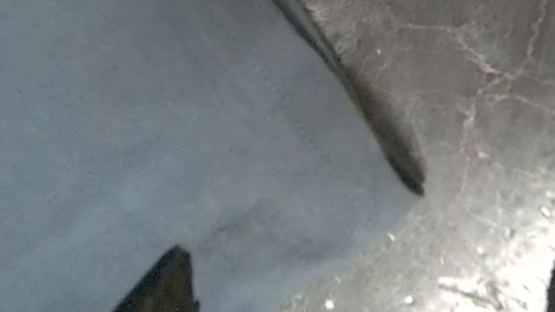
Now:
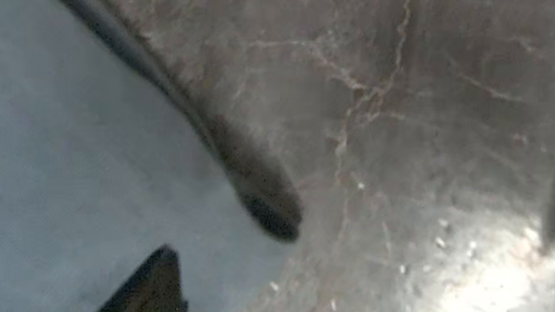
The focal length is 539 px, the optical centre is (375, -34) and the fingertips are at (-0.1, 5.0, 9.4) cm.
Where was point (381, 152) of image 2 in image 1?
[504, 128]
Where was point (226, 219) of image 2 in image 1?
[367, 169]
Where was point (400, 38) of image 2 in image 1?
[533, 34]
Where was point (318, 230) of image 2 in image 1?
[438, 191]
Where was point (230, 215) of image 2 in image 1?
[371, 166]
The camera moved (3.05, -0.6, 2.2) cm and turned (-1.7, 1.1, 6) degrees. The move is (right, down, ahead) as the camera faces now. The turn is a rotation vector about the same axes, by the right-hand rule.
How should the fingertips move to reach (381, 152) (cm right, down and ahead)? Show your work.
Match in image 1: (504, 128)
Lens distortion: small
Without the rotation = (504, 128) rotated by (1.7, -1.1, -6) degrees = (507, 96)
Parallax in x = 507 - 381 = 126 px
Pixels from centre = 507 - 375 = 132 px
Depth = (focal length * move right - pixels from centre * move ahead) / parallax = (539 * 3.05 - 132 * 2.2) / 126 = (1643.95 - 290.4) / 126 = 1353.55 / 126 = 10.7 cm
Right of the camera: about 0.1 cm
Down from the camera: about 3.5 cm
From the fingertips = (right, down, depth) - fingertips = (0.1, 3.5, 10.7) - (-0.1, 5.0, 9.4) = (0.2, -1.5, 1.3) cm
Between the fingers? no
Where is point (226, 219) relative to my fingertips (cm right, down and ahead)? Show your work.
Match in image 1: (367, 169)
Lens distortion: small
Without the rotation = (367, 169) rotated by (1.7, -1.1, -6) degrees = (377, 151)
Parallax in x = 377 - 226 = 151 px
Pixels from centre = 377 - 375 = 2 px
Depth = (focal length * move right - pixels from centre * move ahead) / parallax = (539 * 3.05 - 2 * 2.2) / 151 = (1643.95 - 4.4) / 151 = 1639.55 / 151 = 10.9 cm
Right of the camera: about -3.0 cm
Down from the camera: about 4.8 cm
From the fingertips = (right, down, depth) - fingertips = (-3.0, 4.8, 10.9) - (-0.1, 5.0, 9.4) = (-2.9, -0.2, 1.5) cm
Between the fingers? maybe
